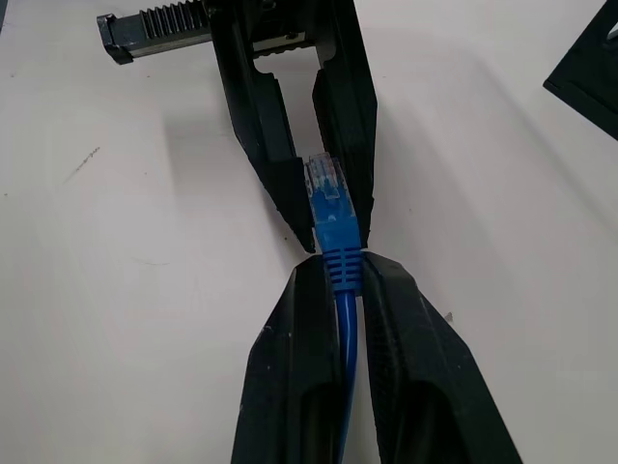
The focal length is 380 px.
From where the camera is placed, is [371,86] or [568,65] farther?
[568,65]

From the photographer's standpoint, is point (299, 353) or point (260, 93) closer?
point (299, 353)

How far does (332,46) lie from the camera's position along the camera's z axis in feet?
0.377

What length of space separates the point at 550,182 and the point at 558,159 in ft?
0.056

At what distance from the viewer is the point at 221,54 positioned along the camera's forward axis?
0.111 meters

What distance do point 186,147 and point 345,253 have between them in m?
0.103

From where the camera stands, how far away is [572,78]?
192 millimetres

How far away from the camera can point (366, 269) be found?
0.292 ft

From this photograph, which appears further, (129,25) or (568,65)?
(568,65)

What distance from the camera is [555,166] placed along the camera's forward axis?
0.185 m

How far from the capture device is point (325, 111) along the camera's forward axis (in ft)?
0.384

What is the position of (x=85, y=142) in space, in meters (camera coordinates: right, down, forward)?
(-0.095, -0.039, 0.165)

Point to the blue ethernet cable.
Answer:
(338,291)

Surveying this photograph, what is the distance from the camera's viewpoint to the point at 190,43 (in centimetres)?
12.9

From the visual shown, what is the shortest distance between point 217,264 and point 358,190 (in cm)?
6.2

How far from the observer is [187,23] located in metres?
0.123

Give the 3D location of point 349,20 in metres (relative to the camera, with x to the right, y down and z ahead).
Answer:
(0.014, -0.063, 0.113)

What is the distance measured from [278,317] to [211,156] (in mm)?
110
